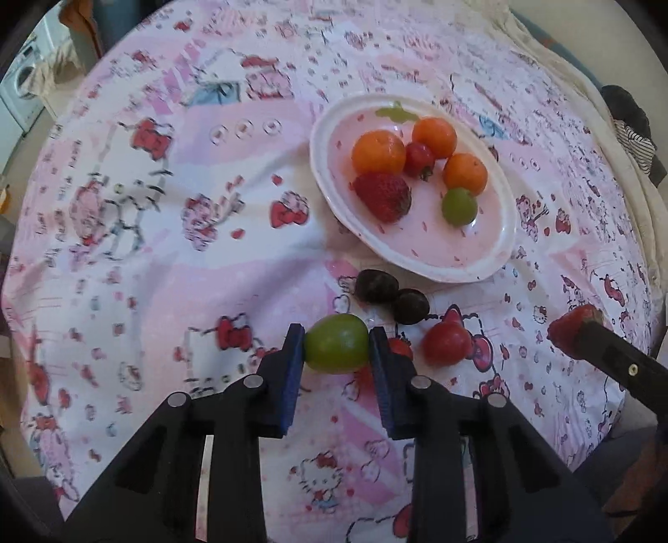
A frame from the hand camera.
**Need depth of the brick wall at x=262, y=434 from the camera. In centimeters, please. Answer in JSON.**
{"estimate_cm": null}

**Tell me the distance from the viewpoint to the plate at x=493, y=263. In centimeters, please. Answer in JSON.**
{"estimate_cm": 17.6}

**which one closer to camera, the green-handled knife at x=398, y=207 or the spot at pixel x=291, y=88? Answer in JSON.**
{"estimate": null}

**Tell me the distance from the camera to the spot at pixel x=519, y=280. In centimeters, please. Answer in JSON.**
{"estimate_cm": 19.5}

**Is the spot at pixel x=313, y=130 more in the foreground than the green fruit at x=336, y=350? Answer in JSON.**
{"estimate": false}

